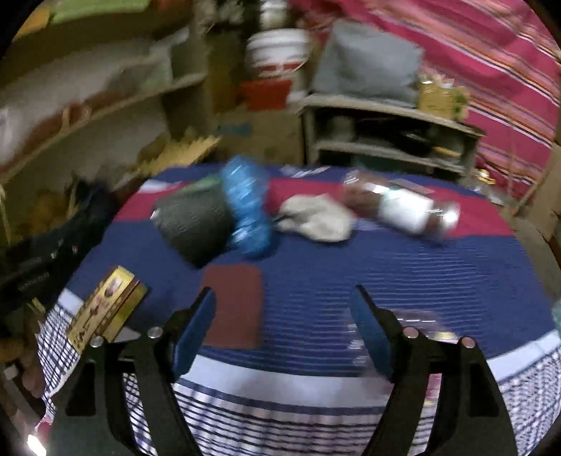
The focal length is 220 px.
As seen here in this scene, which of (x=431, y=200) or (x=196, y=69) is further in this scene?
(x=196, y=69)

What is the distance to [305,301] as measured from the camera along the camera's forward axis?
19.6cm

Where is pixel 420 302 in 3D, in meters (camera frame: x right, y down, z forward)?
(0.134, 0.071, 0.173)

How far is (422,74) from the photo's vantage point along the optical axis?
0.580 m

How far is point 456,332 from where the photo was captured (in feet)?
0.456

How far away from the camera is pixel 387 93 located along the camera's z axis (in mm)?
685

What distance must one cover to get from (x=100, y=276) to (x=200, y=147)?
2.102ft

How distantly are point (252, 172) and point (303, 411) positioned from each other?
0.853 ft

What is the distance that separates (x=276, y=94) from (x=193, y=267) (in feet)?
2.490

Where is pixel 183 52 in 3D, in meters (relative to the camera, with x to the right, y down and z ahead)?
(-0.371, -0.674, 0.583)

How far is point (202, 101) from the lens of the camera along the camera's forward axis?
0.716m

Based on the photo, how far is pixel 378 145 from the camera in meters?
0.861

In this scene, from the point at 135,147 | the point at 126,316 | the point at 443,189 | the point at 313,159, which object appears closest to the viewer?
the point at 126,316

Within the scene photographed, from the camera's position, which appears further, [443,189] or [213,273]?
[443,189]

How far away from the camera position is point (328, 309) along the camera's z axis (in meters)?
0.186

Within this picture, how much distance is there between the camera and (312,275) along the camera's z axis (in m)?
0.217

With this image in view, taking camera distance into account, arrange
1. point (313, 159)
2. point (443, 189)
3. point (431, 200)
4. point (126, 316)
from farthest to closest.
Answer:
point (313, 159) → point (443, 189) → point (431, 200) → point (126, 316)

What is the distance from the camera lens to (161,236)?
28.6cm

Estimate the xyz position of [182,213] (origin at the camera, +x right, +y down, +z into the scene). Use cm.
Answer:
(-10.2, -1.5, 21.4)

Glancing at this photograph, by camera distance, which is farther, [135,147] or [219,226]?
[135,147]

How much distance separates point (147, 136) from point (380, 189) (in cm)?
90.5

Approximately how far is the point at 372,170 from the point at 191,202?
942 mm

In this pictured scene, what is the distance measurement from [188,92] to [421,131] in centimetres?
98.3
